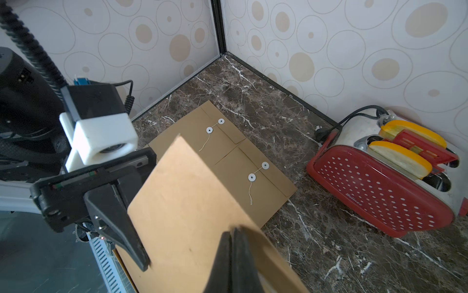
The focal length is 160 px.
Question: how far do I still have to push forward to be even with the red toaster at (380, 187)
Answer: 220mm

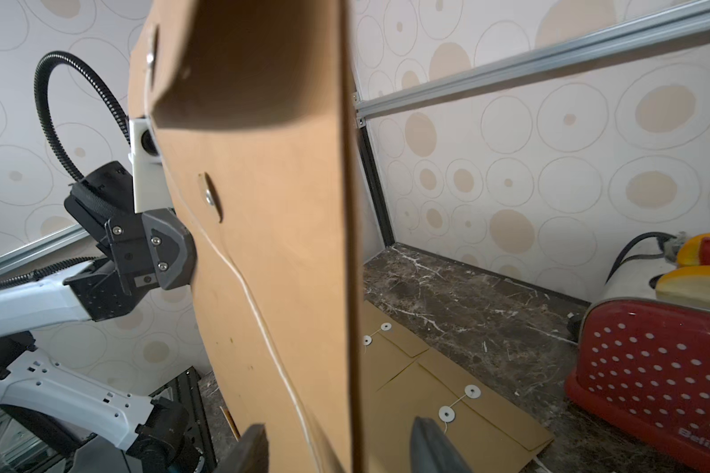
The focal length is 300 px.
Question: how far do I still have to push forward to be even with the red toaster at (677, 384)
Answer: 175mm

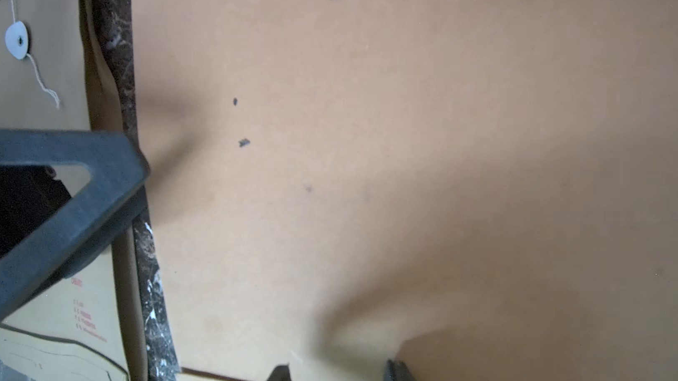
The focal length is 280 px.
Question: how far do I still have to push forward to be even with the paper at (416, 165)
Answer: 21mm

